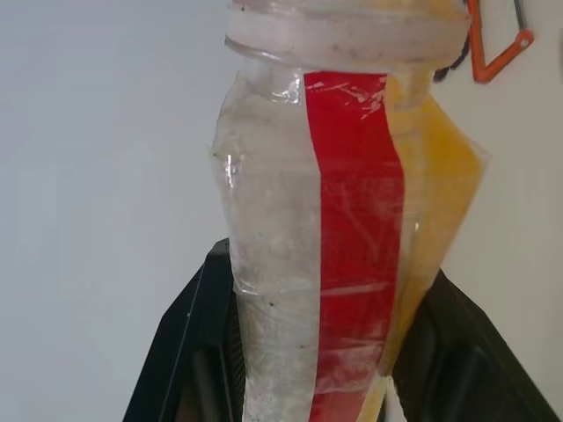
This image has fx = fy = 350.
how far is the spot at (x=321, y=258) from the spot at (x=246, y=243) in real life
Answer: 1.3 cm
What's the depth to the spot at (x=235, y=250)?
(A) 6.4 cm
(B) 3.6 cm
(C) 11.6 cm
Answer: (A) 6.4 cm
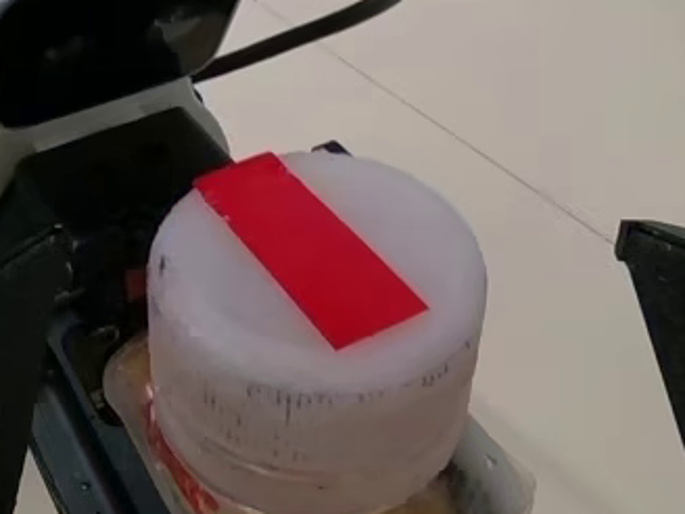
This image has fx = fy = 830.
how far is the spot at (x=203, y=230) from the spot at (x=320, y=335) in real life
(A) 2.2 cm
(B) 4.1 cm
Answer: (A) 2.2 cm
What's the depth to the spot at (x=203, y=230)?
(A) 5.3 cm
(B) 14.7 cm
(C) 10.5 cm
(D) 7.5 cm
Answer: (C) 10.5 cm
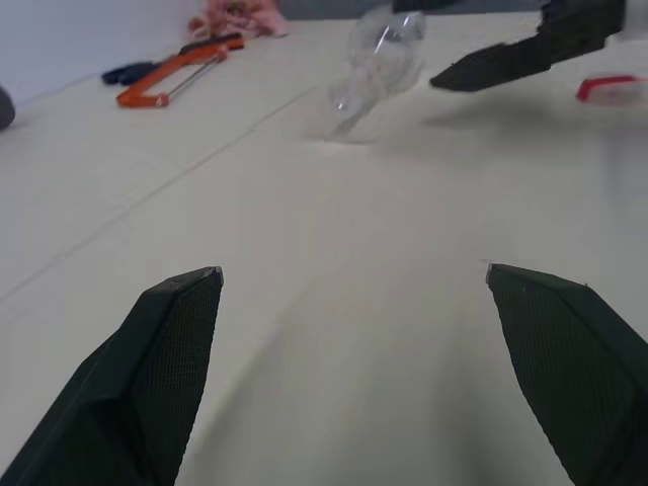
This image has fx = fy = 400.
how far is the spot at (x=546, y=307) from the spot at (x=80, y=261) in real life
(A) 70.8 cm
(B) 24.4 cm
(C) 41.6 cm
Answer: (B) 24.4 cm
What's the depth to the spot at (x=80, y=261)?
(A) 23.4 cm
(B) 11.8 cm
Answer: (A) 23.4 cm
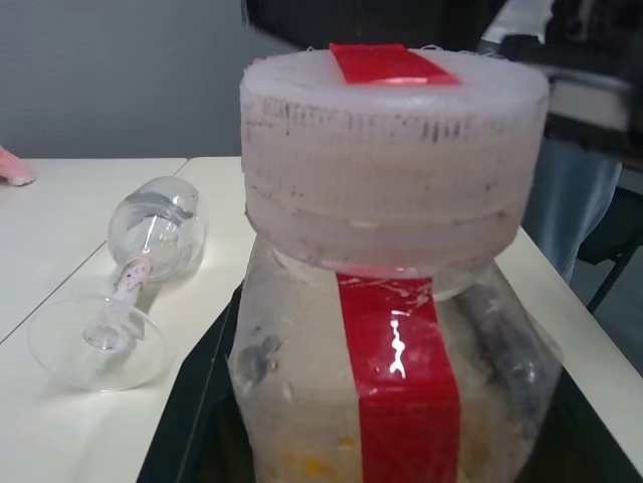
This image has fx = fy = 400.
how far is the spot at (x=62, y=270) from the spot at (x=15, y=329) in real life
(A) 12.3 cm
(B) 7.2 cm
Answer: (B) 7.2 cm
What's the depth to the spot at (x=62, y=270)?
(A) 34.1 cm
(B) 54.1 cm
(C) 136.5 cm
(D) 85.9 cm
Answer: (A) 34.1 cm
